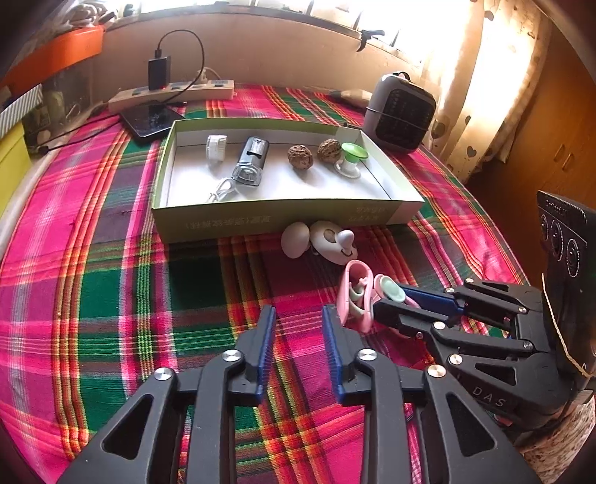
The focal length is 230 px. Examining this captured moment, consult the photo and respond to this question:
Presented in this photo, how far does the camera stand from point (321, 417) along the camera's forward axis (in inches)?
4.30

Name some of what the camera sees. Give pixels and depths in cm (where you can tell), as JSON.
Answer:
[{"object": "green-and-white box", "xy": [283, 221], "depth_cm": 16.8}, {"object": "green-topped stand", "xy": [352, 156], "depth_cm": 23.3}, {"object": "grey heater", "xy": [399, 111], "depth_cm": 29.1}, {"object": "white cap", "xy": [216, 146], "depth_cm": 19.6}, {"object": "cable", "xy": [222, 188]}]

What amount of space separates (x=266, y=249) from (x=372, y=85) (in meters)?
0.68

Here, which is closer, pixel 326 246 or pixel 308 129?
pixel 326 246

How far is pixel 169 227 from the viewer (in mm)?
135

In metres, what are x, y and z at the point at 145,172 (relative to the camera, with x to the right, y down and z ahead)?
(-0.156, -0.083, 0.187)

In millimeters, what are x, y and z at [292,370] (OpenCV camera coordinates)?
(-3, 69, 123)

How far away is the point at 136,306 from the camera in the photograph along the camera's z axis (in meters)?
0.12

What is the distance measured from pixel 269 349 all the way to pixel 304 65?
0.64 m

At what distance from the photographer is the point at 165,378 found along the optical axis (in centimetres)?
6.0

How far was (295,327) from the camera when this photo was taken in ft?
0.46

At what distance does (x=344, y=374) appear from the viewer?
70 mm

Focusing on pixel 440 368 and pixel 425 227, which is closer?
pixel 440 368

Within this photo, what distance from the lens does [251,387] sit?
66 millimetres

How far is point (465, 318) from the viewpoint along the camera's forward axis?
17.7cm

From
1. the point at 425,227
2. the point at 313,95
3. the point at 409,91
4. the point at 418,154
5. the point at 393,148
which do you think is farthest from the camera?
the point at 313,95

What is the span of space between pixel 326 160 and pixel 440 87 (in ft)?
1.59

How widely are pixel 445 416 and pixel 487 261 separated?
12.06 inches
